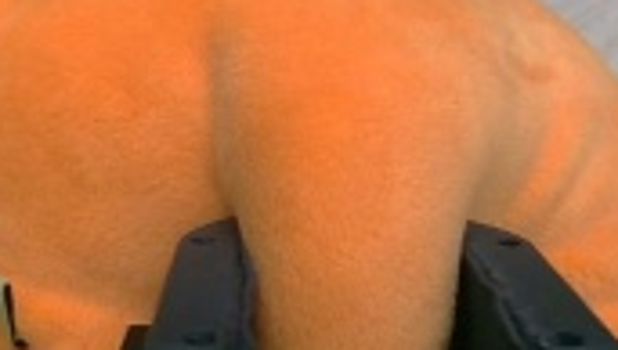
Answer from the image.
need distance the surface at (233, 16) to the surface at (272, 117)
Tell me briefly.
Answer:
The distance separating the surface at (233, 16) and the surface at (272, 117) is roughly 2.2 cm.
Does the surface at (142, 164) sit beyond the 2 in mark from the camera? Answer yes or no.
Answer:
Yes.
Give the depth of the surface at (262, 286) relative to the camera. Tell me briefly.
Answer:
In camera coordinates, the surface at (262, 286) has a depth of 9.1 cm.
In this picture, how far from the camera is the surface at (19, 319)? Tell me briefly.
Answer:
Along the camera's viewing axis, the surface at (19, 319) is 10.9 cm out.
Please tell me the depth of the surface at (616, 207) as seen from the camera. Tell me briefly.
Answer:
The camera sees the surface at (616, 207) at a depth of 12.7 cm.
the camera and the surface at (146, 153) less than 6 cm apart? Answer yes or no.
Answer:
No.
